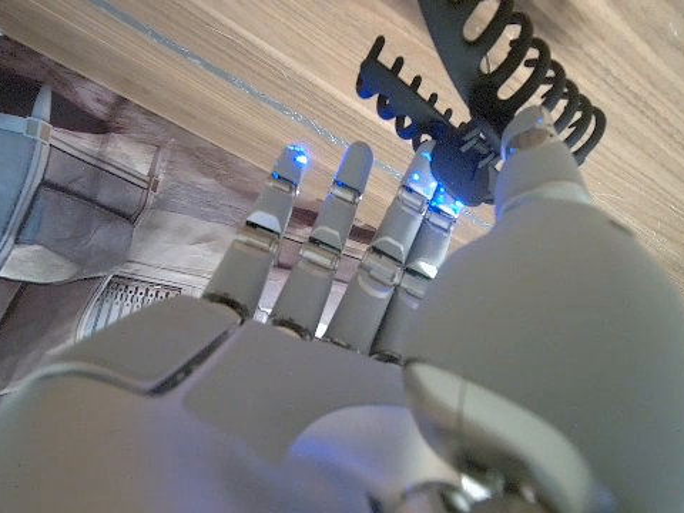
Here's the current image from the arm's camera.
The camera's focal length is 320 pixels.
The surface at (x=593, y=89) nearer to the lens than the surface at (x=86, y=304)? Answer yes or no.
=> yes
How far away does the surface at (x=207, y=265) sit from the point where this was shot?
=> As far as I can tell, the surface at (x=207, y=265) is 51.6 centimetres from the camera.
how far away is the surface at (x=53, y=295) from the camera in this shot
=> From where the picture was taken, the surface at (x=53, y=295) is about 51.0 centimetres away.
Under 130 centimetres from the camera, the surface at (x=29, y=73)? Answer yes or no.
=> yes
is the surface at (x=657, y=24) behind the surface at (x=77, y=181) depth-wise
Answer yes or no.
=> no
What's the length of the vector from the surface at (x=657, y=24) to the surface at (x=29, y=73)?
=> Measured point to point, the surface at (x=657, y=24) and the surface at (x=29, y=73) are 72.0 centimetres apart.
